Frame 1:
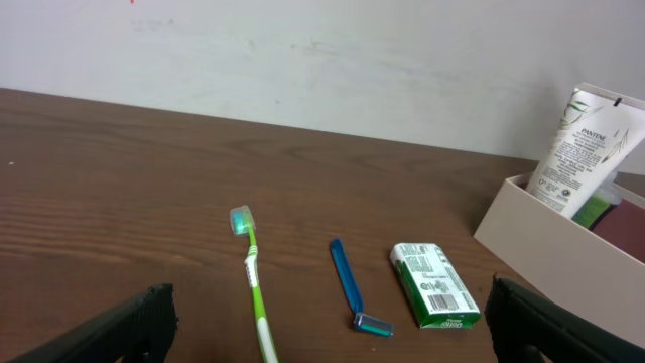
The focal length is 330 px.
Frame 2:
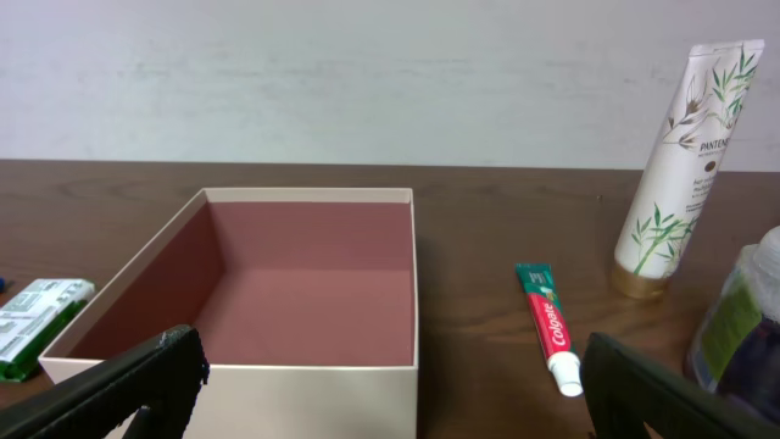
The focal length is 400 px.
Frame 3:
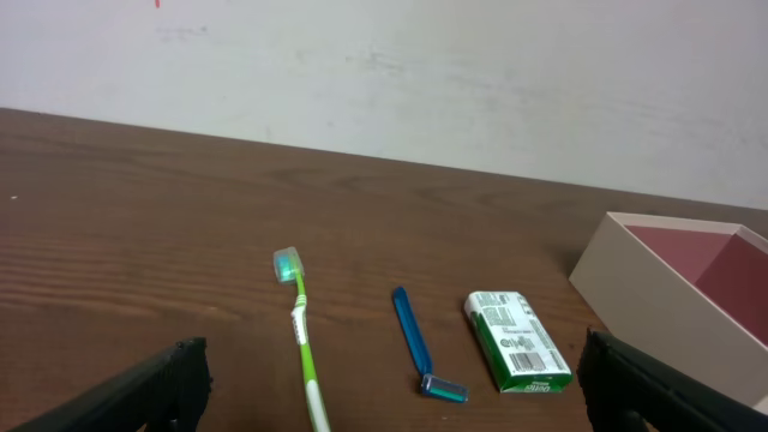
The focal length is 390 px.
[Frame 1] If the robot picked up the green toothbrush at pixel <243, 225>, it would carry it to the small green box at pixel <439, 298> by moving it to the right in the frame.
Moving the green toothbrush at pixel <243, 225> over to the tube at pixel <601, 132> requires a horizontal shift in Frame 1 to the right.
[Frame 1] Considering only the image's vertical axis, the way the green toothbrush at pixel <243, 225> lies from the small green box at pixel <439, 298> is up.
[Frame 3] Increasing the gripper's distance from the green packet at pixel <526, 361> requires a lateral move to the left.
